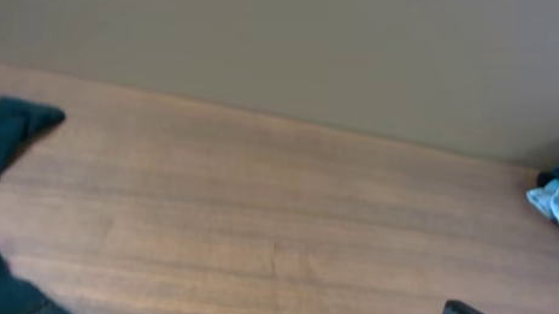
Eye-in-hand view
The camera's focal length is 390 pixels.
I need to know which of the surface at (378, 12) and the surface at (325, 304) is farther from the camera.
That would be the surface at (378, 12).

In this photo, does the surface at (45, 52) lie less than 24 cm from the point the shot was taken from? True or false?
false

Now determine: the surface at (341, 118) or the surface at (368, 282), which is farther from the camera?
The surface at (341, 118) is the more distant one.

